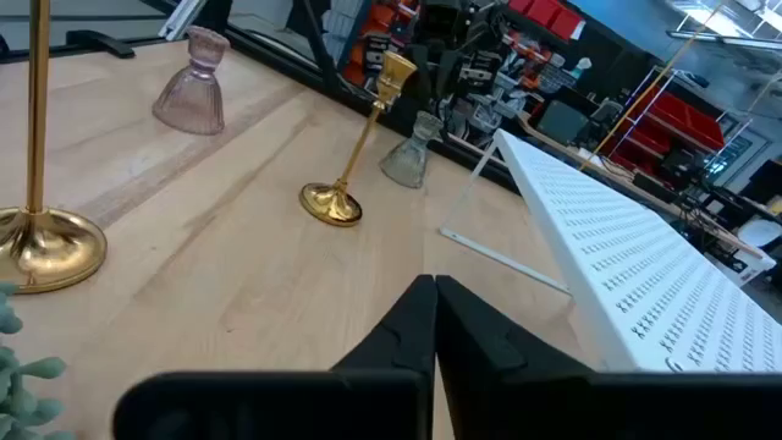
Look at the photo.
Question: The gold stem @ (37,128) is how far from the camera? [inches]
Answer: approximately 7.6 inches

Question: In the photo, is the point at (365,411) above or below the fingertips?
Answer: below

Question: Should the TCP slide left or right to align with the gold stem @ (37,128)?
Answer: left

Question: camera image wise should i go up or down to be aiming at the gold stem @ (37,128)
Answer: up

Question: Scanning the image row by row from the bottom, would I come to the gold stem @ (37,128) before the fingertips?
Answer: no

